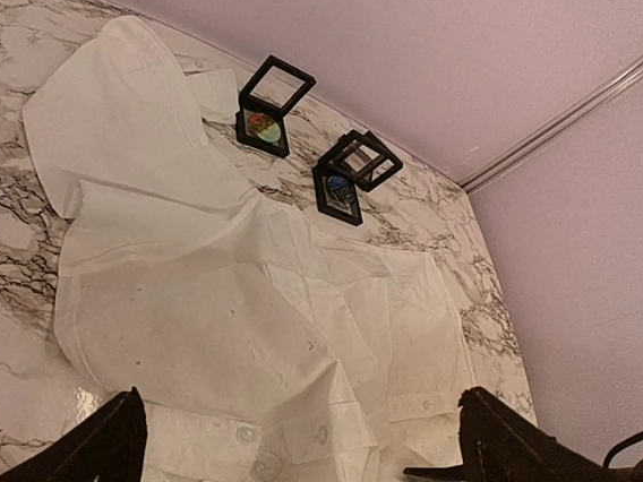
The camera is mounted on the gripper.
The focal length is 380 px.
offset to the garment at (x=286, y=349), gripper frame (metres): 0.008 to the left, then 0.080 down, then 0.109 forward
